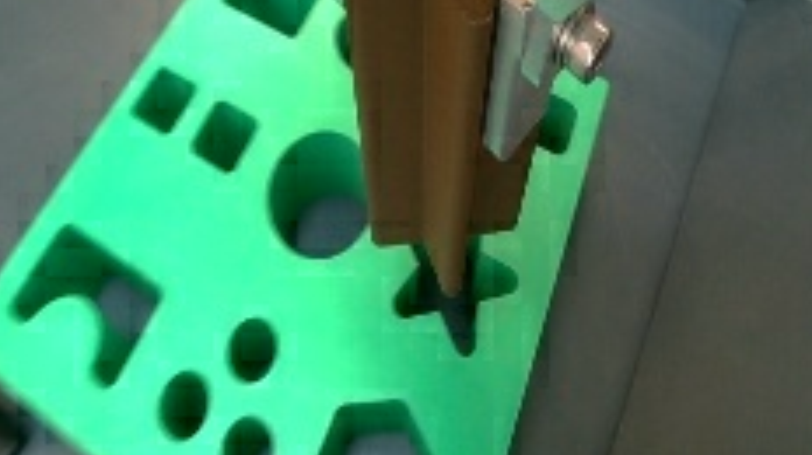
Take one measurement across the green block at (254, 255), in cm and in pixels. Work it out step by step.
True size ≈ 22.7 cm
Edges: (74, 168), (521, 384)
Apparent size = √((521 − 74)² + (384 − 168)²) = 496 px
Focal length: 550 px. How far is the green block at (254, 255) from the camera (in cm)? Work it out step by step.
Depth = focal length × true size ÷ apparent size = 550 × 22.7 ÷ 496 = 25.2 cm
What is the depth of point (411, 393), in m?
0.227
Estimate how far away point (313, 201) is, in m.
0.314
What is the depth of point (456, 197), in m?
0.147
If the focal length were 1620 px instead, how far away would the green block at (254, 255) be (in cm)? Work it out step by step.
Depth = focal length × true size ÷ apparent size = 1620 × 22.7 ÷ 496 = 74.1 cm
